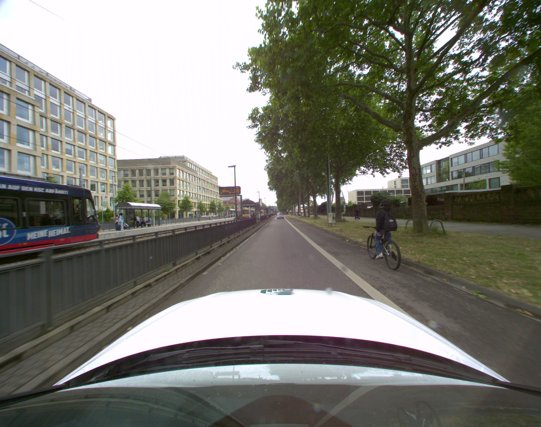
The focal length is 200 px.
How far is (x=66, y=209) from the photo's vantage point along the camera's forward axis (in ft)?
39.8

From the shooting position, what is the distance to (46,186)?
30.3 ft

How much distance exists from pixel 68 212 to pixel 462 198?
27.4 m

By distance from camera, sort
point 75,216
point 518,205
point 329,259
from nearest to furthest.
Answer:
1. point 329,259
2. point 75,216
3. point 518,205

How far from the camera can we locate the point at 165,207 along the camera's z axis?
51.3 m

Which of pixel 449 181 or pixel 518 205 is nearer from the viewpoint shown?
pixel 518 205

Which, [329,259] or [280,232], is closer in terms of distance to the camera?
[329,259]

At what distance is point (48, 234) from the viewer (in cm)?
924

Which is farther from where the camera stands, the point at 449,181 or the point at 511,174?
the point at 449,181

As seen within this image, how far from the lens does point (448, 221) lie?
1669 cm

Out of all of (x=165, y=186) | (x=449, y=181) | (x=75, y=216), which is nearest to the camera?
(x=75, y=216)

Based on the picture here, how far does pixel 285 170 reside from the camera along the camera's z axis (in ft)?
112

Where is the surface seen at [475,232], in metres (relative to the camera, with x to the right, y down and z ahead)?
(9.70, 0.98, 9.77)

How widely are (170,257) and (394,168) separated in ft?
83.1

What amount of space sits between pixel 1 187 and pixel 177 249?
842 centimetres

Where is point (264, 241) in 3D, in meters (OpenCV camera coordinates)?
(-0.51, 1.57, 10.87)

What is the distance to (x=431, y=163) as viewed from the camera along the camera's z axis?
6554cm

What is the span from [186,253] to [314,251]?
4542 millimetres

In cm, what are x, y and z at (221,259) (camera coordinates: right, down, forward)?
(-181, 159, 688)

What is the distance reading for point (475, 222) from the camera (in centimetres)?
1461

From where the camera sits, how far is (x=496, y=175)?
46.1m

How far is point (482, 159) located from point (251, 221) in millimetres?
61882

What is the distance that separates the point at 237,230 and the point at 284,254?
623 centimetres
